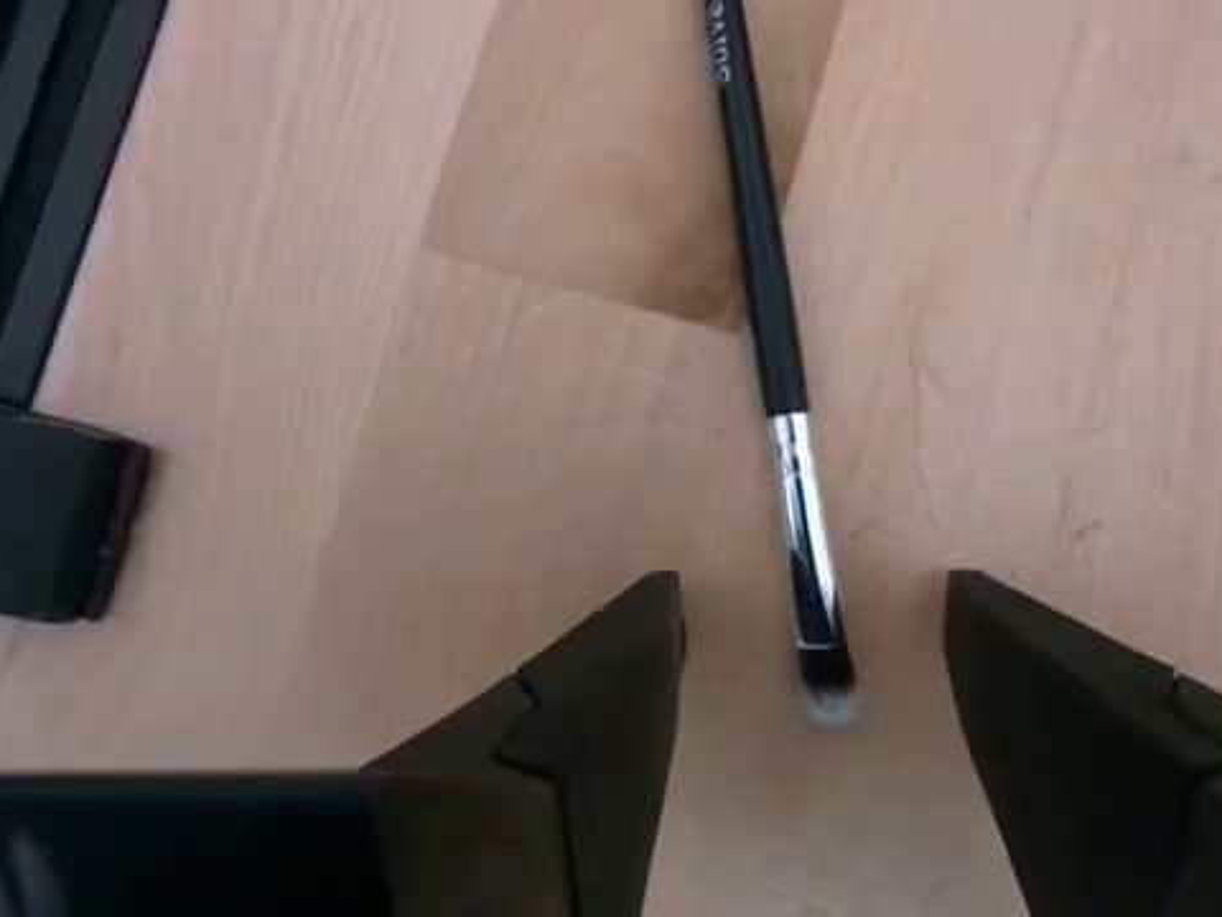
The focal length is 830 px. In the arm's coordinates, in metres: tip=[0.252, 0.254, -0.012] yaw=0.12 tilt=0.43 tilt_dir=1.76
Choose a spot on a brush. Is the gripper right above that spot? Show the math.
Brush: at (775, 383)
Spot straight below the gripper: (811, 605)
Error right in the image ≈ -0.005 m
Error up in the image ≈ 0.028 m
Image right, in the arm's axes = (cos(yaw), sin(yaw)) = (cos(0.12), sin(0.12)) = (0.993, 0.120)
Image up, in the arm's axes = (-sin(yaw), cos(yaw)) = (-0.120, 0.993)
Move = error right · image right + error up · image up = -0.005 · (0.993, 0.120) + 0.028 · (-0.120, 0.993) = (-0.008, 0.027) m
New position = tip + move = (0.252, 0.254) + (-0.008, 0.027) = (0.244, 0.281) m
Length of the move = √((-0.008)² + 0.027²) = 0.028 m
Lined up (within 0.02 m)? 0.028 ≥ 0.02, so no
